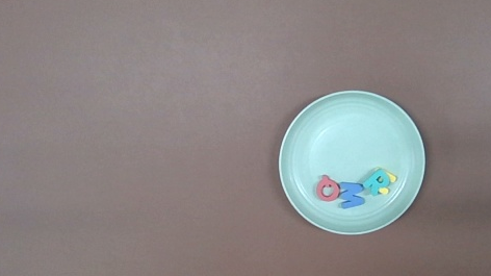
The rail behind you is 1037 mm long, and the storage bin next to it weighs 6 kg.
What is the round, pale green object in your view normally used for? It is a plate, normally used for serving or holding food.
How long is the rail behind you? The rail is 1037 mm long.
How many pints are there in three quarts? There are six pints in three quarts.
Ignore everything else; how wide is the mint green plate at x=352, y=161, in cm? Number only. 20.0
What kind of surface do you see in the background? It is a plain, flat brown surface.
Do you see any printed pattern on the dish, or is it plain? Plain, with no printed pattern
